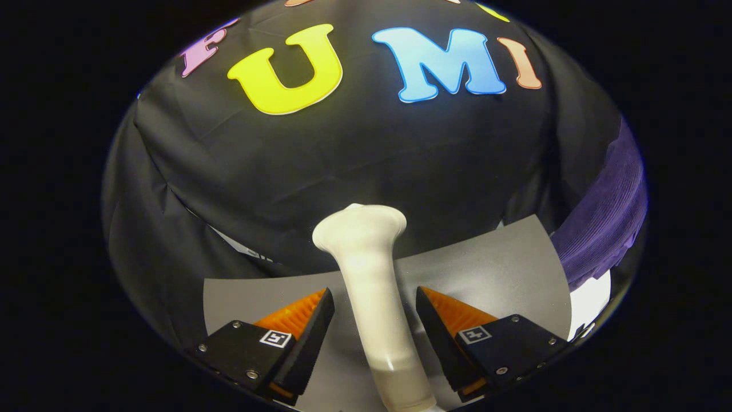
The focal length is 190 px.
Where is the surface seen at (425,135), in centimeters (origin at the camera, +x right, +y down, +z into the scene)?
(16.6, -26.9, 50.7)

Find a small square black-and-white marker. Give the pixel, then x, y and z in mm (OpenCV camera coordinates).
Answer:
[275,338], at (-49, 74, 65)

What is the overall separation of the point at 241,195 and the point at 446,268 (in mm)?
640

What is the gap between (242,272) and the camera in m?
0.654

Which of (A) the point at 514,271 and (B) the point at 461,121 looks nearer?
(A) the point at 514,271

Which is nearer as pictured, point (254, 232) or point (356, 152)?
point (356, 152)

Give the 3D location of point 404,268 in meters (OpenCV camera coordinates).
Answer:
(0.035, 0.066, 0.186)

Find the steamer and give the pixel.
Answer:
(372, 297)

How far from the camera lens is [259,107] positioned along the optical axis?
34.8 centimetres

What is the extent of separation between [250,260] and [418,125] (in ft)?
3.031

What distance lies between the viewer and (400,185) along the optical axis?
24.80 inches

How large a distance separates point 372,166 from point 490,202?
579 mm

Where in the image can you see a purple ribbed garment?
(606,218)

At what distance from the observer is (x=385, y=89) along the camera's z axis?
0.387 m

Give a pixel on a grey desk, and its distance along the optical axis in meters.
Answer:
[492, 268], 0.156 meters

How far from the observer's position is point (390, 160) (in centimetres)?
56.2

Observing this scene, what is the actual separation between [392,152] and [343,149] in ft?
0.479

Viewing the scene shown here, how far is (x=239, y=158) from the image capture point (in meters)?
0.433

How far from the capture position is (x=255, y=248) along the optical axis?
0.724 metres

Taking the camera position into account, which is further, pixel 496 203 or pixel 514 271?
pixel 496 203

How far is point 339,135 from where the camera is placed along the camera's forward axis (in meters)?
0.476
